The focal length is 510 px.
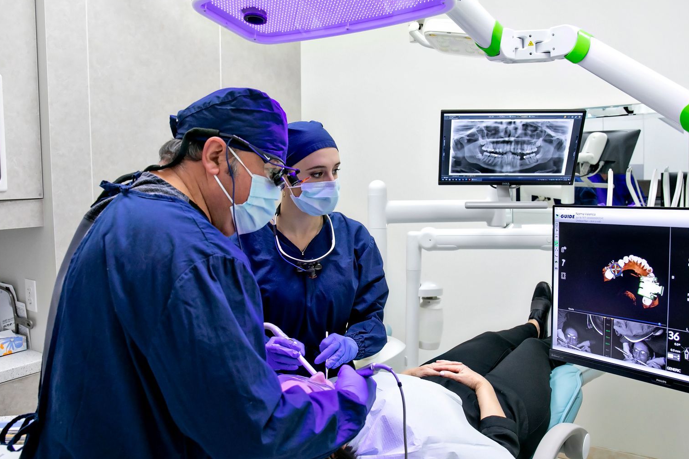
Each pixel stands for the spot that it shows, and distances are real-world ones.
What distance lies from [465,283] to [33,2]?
238 centimetres

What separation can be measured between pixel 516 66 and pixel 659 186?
910mm

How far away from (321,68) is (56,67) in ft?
5.58

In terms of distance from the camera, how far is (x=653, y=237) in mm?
1084

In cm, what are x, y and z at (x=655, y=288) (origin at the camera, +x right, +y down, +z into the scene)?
(67, 13, 108)

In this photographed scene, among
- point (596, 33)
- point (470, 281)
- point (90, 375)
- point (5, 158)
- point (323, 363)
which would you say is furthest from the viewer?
point (470, 281)

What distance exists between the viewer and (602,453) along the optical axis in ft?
8.43

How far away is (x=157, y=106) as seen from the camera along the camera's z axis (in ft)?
7.51

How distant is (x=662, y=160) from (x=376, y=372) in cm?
186

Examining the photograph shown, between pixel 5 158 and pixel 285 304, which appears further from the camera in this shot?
pixel 5 158

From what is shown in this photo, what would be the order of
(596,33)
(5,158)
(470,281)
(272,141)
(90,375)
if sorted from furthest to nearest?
(470,281), (596,33), (5,158), (272,141), (90,375)

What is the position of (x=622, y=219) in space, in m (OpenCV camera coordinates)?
(0.63, -0.02, 1.14)

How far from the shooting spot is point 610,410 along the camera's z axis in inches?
100

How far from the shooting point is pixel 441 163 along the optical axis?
1.77m

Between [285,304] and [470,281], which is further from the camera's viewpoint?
[470,281]

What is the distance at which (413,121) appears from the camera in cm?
300

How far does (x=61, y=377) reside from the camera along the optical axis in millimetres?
820

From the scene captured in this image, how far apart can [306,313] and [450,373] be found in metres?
0.53

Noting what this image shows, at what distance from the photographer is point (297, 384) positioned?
103cm

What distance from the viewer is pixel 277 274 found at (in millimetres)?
1586

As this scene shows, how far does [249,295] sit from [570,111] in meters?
1.29

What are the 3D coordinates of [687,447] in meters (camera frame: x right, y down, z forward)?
(1.64, 1.04, 2.39)
